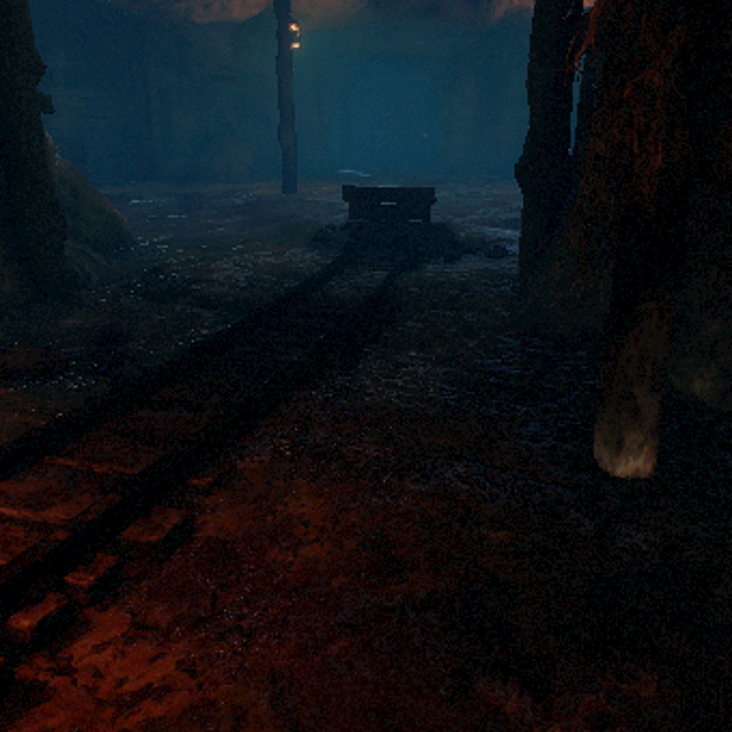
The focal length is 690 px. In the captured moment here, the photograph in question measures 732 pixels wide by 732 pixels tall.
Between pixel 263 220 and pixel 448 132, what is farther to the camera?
pixel 448 132

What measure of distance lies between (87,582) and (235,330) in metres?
2.71

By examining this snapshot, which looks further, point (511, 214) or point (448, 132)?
point (448, 132)

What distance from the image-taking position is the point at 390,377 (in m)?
4.36

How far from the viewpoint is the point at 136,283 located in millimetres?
6763

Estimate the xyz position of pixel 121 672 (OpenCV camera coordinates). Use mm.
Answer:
(-727, 923, 2182)

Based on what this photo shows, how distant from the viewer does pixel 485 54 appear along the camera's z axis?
25.4m

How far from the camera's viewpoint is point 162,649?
2252 mm

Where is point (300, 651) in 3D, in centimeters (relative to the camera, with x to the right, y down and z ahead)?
(-20, 90, 223)

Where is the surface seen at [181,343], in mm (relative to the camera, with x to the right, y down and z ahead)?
(-1356, -177, 5306)

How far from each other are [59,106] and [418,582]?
21.0 m

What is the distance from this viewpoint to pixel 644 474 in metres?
3.14

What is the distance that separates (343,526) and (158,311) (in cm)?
376

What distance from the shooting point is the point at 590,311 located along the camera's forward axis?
4.85 metres

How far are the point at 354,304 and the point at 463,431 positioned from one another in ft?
9.01

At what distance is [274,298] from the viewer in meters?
6.32

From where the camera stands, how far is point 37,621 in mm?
2182

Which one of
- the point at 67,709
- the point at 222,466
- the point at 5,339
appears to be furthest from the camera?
the point at 5,339

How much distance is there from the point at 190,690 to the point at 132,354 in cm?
329

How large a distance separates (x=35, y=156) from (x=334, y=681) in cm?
501

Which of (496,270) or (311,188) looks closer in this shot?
(496,270)

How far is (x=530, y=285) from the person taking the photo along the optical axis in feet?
18.0

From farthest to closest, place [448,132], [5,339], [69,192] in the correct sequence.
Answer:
[448,132] → [69,192] → [5,339]
